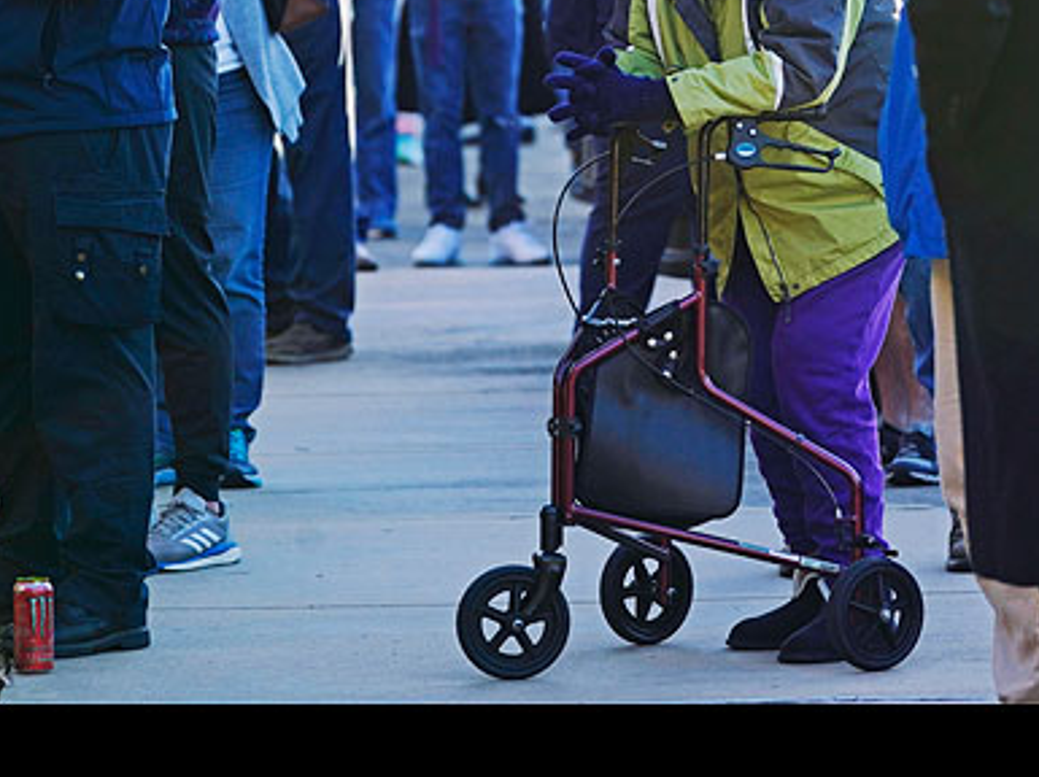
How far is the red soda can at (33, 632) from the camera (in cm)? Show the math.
Edge pixels: (34, 578), (33, 674)
Real size ~ 19.0 cm
Size in the image = sqrt((34 - 33)**2 + (674 - 578)**2) = 96 px
Focal length ~ 5950 px
Distance = focal length * real size / size in the image = 5950 * 19.0 / 96 = 1177.6 cm
